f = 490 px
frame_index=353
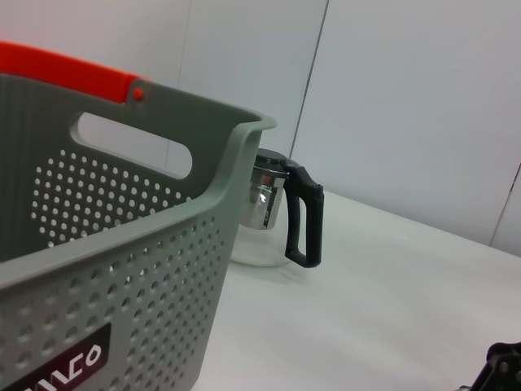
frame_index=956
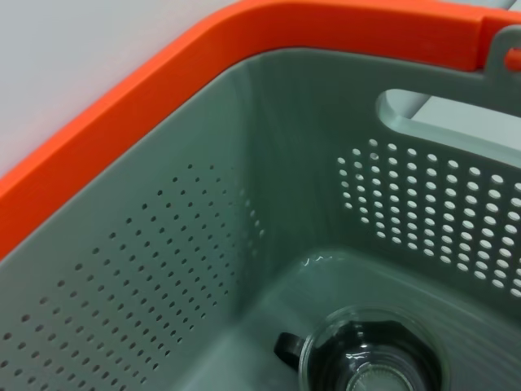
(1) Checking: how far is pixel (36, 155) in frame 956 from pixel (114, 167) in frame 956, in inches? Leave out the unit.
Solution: 1.2
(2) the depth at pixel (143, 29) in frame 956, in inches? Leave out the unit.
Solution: 8.3
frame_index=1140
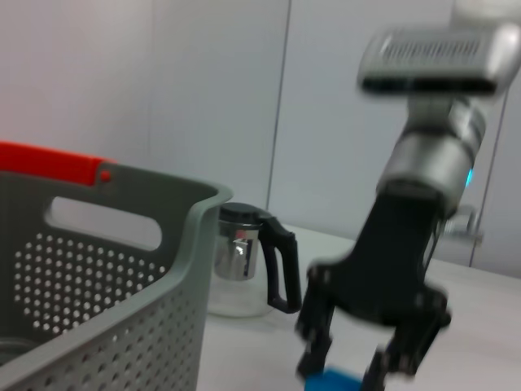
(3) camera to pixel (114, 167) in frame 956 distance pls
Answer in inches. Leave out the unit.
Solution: 8.4
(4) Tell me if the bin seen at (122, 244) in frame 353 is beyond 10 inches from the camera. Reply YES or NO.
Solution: NO
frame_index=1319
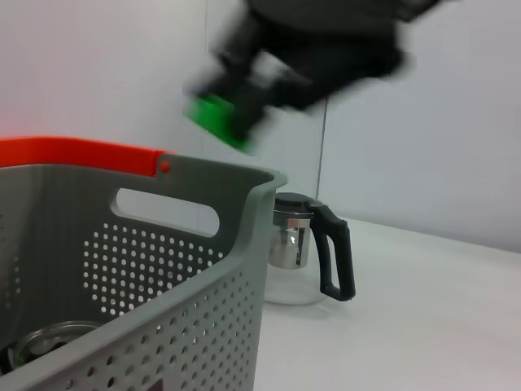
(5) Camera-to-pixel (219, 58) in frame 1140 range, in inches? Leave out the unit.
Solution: 29.2
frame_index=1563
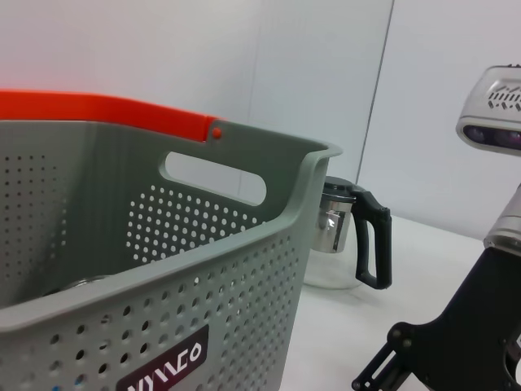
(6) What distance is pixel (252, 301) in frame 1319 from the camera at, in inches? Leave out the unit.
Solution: 13.0
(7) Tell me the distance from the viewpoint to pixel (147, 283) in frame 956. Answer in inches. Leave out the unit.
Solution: 10.2
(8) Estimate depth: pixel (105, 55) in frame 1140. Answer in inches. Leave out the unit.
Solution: 21.3
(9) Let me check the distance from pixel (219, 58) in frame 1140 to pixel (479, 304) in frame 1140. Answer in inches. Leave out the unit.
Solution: 20.3
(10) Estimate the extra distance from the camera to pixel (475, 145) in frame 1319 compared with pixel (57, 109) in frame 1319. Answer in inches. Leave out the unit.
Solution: 15.9
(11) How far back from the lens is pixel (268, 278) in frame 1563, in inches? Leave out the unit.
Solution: 11.6
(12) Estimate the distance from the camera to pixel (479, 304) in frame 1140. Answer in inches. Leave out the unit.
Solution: 27.9
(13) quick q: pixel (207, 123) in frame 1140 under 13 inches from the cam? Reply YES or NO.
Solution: NO
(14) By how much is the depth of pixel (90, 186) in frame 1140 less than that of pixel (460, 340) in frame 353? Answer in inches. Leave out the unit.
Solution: 4.2
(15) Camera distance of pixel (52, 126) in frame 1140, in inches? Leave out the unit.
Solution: 19.5
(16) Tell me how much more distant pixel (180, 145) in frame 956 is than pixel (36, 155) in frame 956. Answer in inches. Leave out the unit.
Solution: 1.5
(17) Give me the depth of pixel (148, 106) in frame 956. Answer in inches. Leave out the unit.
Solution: 8.4
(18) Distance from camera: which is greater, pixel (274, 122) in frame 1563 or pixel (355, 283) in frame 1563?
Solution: pixel (274, 122) in frame 1563
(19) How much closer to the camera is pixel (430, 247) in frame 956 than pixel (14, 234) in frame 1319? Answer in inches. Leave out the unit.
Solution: 5.7
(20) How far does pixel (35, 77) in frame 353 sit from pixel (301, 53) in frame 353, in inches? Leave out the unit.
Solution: 22.4
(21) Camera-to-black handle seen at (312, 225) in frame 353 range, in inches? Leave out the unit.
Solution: 20.7
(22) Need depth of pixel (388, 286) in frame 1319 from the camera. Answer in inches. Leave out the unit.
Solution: 26.4
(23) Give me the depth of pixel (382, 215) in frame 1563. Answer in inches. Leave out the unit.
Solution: 21.2
